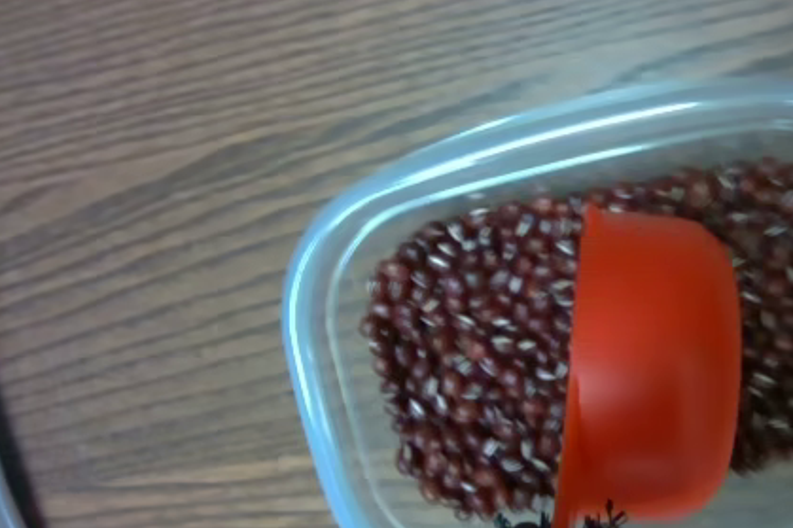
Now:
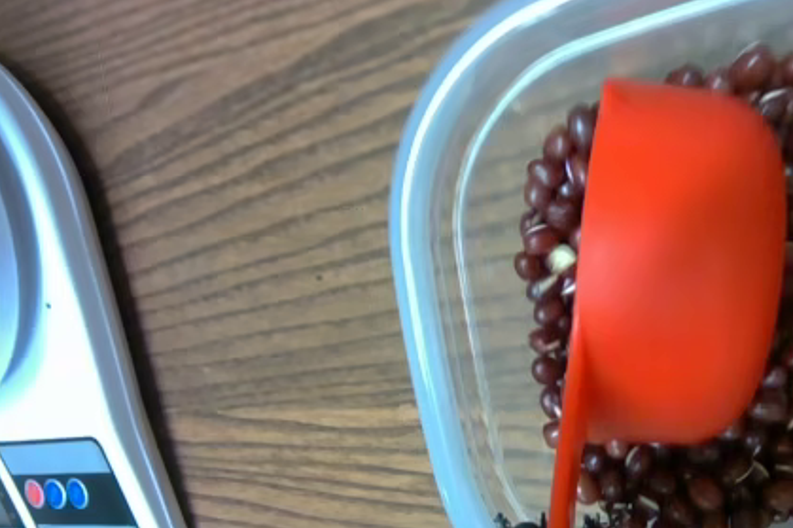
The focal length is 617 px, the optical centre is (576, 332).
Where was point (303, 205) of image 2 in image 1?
[180, 294]
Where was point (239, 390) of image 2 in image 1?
[118, 461]
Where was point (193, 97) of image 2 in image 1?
[63, 202]
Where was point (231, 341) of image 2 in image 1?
[109, 417]
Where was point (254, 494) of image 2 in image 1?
out of view
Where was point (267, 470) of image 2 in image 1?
out of view
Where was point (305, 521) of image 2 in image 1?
out of view
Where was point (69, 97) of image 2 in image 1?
out of view
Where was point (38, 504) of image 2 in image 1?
out of view
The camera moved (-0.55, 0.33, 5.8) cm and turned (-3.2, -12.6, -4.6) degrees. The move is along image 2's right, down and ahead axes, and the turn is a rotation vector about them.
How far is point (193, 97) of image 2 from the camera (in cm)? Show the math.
In image 1: (63, 202)
Lens distortion: small
With the camera's turn undone = (63, 202) rotated by (3.2, 12.6, 4.6) degrees = (266, 155)
Disparity in x = 266 - 193 = 73 px
Pixels from centre = 266 - 576 = -310 px
Depth = (focal length * move right - pixels from centre * move ahead) / disparity = (617 * (-0.55) - (-310) * 5.8) / 73 = (-339.35 - (-1798)) / 73 = 1458.65 / 73 = 20.0 cm
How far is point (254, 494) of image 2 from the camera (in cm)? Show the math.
In image 1: out of view, so can't triangulate
Depth ≈ 23.4 cm
